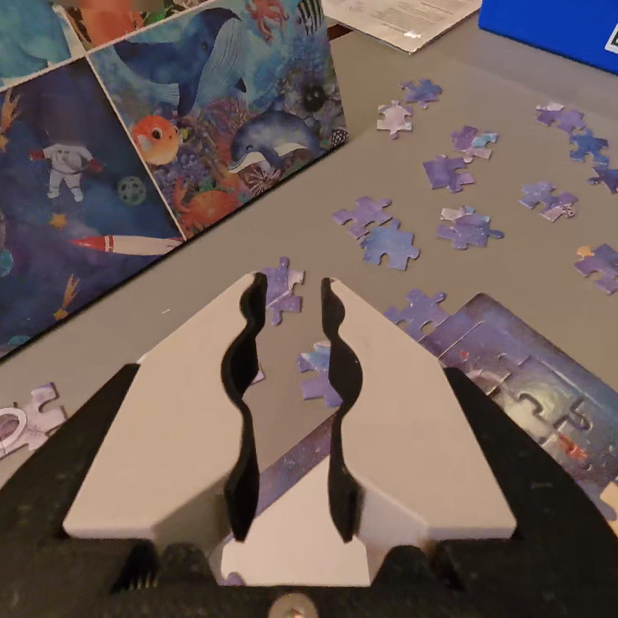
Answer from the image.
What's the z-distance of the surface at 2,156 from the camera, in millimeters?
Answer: Around 208 millimeters.
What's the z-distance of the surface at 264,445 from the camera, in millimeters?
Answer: Around 213 millimeters.
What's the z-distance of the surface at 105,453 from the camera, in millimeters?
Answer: Around 73 millimeters.
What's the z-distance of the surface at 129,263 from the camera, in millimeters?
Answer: Around 264 millimeters.
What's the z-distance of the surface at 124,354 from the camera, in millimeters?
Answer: Around 242 millimeters.
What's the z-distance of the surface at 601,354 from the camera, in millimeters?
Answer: Around 240 millimeters.
